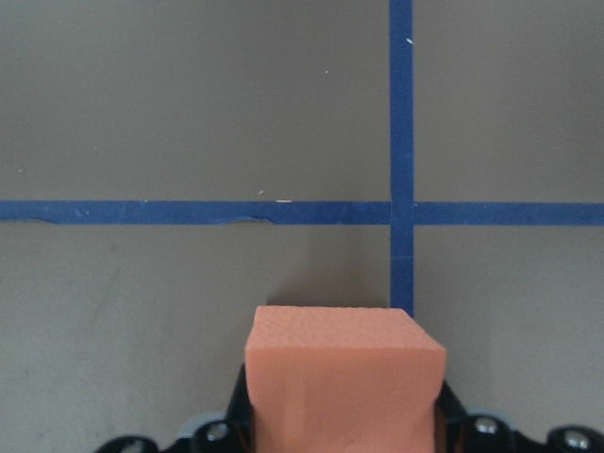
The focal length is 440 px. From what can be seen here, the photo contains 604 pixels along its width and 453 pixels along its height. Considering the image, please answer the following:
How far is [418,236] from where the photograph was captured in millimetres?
184

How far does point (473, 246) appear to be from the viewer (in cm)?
18.5

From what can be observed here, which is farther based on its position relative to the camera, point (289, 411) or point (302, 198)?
point (302, 198)

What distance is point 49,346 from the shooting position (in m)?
0.181

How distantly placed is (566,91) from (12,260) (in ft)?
0.795

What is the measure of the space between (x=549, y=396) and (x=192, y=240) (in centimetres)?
16.6

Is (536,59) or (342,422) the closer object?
(342,422)

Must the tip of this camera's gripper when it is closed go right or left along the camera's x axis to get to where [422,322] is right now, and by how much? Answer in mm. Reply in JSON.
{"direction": "right", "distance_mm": 38}

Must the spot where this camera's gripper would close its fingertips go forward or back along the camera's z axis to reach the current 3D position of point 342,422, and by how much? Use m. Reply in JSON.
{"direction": "back", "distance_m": 0.038}

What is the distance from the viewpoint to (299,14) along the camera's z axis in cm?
18.1

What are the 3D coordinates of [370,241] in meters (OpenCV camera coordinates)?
(0.028, 0.005, 0.184)

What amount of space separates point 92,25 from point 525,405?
0.242 meters

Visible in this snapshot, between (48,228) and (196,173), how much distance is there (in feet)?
0.213

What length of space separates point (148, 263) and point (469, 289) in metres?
0.135

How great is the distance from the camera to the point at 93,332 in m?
0.181

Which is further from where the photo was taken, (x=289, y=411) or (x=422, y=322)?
(x=422, y=322)

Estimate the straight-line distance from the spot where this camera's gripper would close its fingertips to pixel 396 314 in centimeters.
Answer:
3.5

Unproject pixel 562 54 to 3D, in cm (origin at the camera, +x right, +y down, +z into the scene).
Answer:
(11.0, -7.4, 18.5)

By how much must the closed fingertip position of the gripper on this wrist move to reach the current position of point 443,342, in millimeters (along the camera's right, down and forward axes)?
(47, -9, 25)

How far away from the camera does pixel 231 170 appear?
0.595ft

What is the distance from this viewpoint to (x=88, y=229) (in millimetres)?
180

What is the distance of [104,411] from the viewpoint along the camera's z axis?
18.2cm

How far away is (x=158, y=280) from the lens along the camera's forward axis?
0.181 metres

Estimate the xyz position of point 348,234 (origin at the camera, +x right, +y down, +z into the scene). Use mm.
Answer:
(19, 3, 183)

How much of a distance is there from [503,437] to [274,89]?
14.5cm
